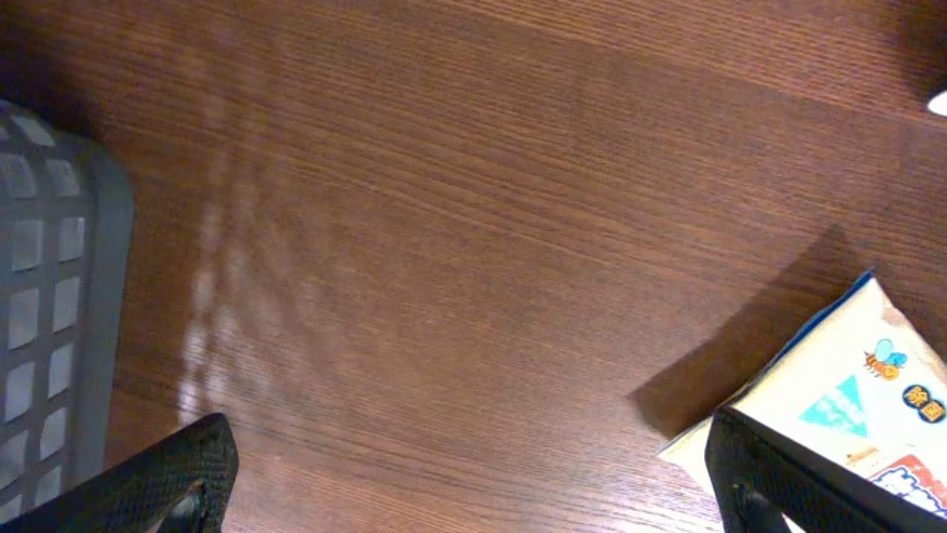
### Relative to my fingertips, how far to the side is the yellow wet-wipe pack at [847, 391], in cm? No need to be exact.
19 cm right

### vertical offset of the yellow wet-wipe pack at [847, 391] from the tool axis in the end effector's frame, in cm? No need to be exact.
9 cm down

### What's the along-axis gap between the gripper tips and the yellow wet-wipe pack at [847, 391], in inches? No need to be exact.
5 in

